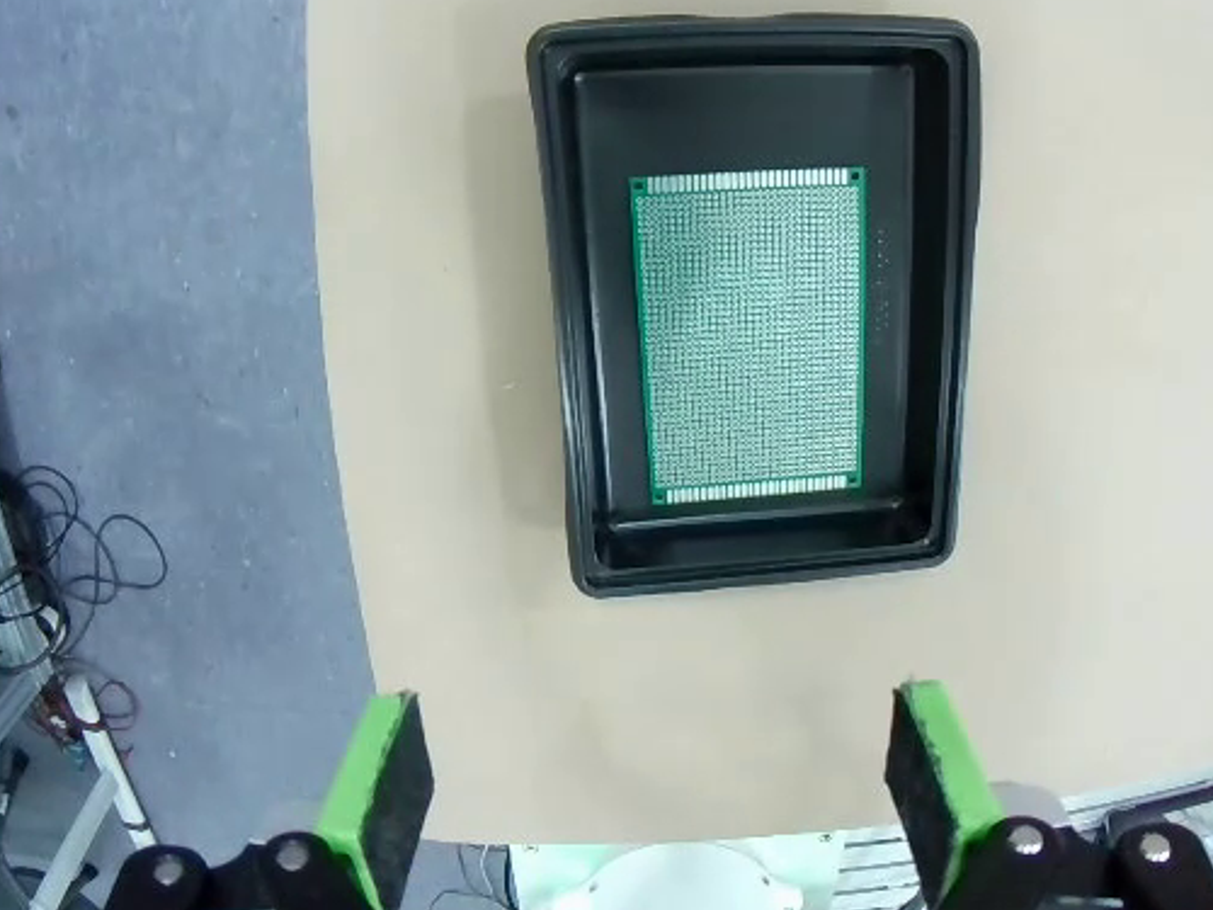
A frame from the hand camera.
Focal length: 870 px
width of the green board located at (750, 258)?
About 7.8 cm
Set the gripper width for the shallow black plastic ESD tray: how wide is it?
About 13.4 cm
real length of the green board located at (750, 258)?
About 11.9 cm
